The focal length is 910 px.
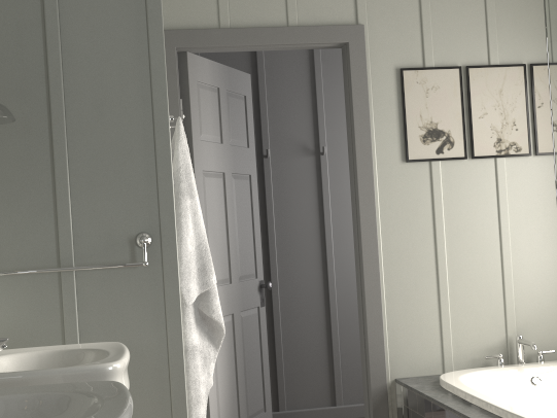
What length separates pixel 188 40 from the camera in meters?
4.29

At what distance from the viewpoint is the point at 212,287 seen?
343 centimetres

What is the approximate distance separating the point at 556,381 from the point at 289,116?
2332mm

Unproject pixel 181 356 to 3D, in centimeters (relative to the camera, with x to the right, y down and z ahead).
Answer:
(-35, 53, 325)

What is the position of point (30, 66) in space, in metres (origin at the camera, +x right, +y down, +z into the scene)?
(-0.87, -0.50, 3.19)

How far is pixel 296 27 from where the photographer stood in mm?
4386

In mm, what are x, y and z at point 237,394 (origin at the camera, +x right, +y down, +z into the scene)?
(-213, 956, 4660)

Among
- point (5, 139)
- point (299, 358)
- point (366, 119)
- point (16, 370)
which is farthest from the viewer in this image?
point (299, 358)

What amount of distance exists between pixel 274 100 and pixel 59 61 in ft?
8.62

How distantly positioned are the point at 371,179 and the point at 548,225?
0.95 meters

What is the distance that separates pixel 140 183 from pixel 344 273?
272cm

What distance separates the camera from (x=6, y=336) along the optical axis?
3149 millimetres

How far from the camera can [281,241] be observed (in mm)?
5691

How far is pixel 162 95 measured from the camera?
10.7 ft

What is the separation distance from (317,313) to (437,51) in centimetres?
194

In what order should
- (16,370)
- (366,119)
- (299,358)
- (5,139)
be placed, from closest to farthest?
(16,370) < (5,139) < (366,119) < (299,358)

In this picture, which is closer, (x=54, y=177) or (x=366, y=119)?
(x=54, y=177)

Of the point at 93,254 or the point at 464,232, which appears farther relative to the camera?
the point at 464,232

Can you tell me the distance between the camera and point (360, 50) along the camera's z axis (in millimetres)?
4437

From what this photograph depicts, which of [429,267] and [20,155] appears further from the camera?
[429,267]

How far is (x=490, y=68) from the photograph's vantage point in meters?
4.55

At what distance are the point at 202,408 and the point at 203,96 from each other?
1.71 metres

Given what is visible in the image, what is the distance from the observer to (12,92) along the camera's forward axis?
318cm
